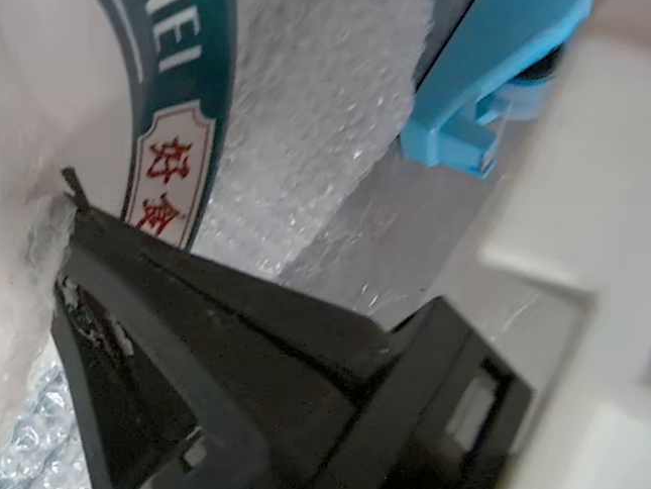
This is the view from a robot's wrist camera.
Which is at a greater distance from the camera, the spot at pixel (238, 144) or the spot at pixel (157, 40)?
=> spot at pixel (238, 144)
What's the camera depth reading for the spot at pixel (626, 441) in inches? Digits only.
=> 3.8
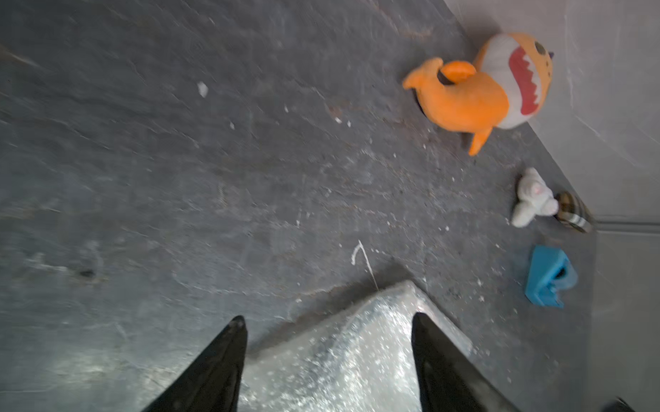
Which is at a greater distance from the camera, the spot at pixel (462, 145) or the spot at pixel (347, 130)?
=> spot at pixel (462, 145)
What's the camera depth reading for the spot at pixel (495, 9) in inches? Digits only.
=> 13.9
